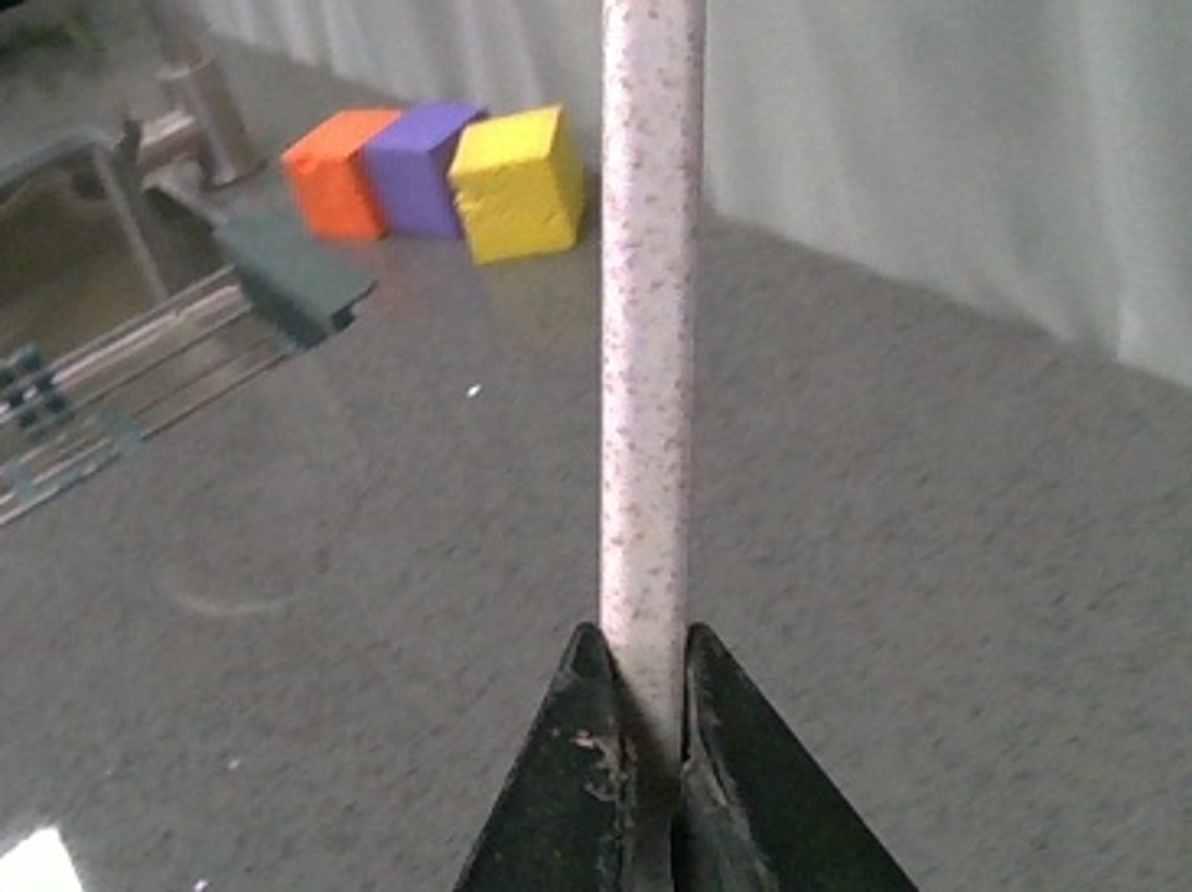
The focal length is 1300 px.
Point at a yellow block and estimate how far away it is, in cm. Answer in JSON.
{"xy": [519, 187], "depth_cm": 73.1}
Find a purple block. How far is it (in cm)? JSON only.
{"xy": [411, 154], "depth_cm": 77.1}
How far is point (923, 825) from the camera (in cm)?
38.6
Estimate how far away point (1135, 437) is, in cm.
49.6
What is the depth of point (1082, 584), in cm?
44.4
